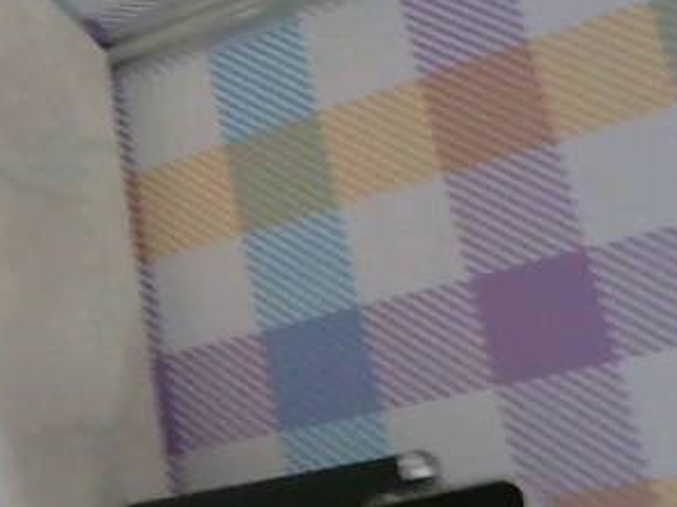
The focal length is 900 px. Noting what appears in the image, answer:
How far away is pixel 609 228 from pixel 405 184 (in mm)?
159

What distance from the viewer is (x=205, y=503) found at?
53.9 cm

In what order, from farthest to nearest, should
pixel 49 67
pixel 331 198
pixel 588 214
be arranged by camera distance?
pixel 331 198
pixel 588 214
pixel 49 67

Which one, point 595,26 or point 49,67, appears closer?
point 49,67

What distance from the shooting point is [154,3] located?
819 mm

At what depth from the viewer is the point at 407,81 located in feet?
2.593

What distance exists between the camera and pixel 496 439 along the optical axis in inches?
27.68

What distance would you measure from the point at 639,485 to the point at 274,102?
428 mm

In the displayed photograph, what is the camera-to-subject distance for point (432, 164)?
30.25 inches

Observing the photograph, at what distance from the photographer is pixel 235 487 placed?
53.8 cm

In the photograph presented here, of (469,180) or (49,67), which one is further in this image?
(469,180)

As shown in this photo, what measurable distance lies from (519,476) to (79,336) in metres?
0.344

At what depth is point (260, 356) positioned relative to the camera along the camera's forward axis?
762mm

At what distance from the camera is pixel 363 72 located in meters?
0.802

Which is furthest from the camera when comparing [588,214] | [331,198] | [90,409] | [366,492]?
[331,198]

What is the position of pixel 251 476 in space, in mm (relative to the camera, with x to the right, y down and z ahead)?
(-72, 185, 738)

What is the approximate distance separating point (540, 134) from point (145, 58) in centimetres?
35.5

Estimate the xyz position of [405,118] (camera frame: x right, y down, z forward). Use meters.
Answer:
(0.052, -0.111, 0.783)

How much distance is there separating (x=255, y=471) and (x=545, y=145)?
0.346m

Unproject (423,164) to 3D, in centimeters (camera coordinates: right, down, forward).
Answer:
(6.6, -7.1, 77.0)

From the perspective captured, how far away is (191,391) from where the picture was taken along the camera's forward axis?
767 mm

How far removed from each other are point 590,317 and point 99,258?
0.370 metres

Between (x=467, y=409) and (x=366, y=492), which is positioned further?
(x=467, y=409)
